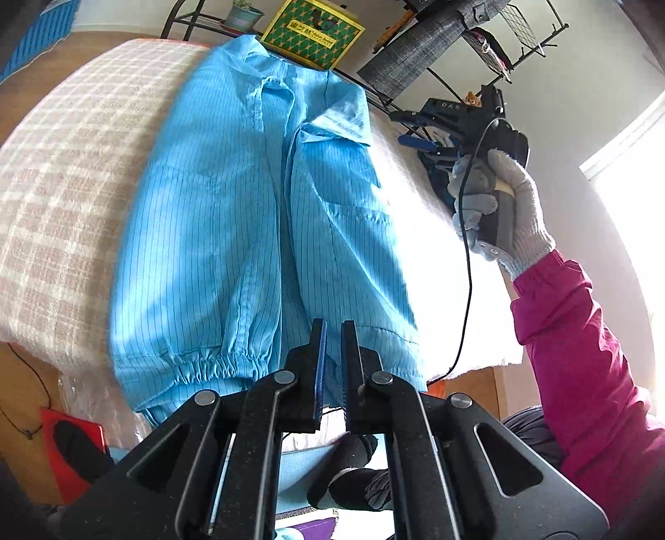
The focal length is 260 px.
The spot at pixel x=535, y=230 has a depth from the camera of 18.9 cm.
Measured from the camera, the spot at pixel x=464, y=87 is 110.8 cm away.
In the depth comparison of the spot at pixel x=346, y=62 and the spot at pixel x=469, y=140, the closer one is the spot at pixel x=469, y=140.
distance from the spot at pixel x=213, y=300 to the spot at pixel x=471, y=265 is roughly 55.9 cm
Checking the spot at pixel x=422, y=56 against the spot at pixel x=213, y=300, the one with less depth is the spot at pixel x=213, y=300.
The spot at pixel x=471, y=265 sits 54.7 cm from the camera.
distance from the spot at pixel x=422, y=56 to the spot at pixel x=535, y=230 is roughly 99.6 cm
